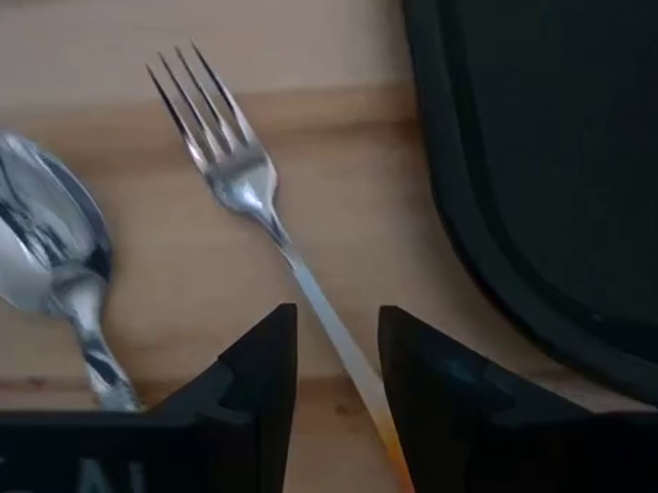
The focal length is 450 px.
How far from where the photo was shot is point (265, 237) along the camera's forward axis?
0.465ft

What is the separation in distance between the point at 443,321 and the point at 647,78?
10.4 cm

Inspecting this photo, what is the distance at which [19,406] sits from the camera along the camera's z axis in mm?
134

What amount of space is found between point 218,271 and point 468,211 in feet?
0.253

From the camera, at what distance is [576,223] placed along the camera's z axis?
0.141m

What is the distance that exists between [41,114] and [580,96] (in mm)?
183

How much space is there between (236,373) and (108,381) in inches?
3.21

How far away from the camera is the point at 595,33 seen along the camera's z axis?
15.2cm

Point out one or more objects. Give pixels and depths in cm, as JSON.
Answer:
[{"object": "fork", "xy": [230, 151], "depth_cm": 14.5}, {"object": "spoon", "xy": [33, 234], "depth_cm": 12.9}]

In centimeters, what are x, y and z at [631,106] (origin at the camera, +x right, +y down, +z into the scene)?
(9.7, -4.5, 14.8)

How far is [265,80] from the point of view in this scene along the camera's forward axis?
151mm

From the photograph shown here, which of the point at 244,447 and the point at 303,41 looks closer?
the point at 244,447

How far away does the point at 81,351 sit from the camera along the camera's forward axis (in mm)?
135

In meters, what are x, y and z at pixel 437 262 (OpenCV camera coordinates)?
(0.033, 0.005, 0.139)

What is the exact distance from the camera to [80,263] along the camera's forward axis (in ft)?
0.427

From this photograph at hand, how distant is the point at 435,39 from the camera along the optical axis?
135 millimetres

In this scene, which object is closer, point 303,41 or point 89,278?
point 89,278
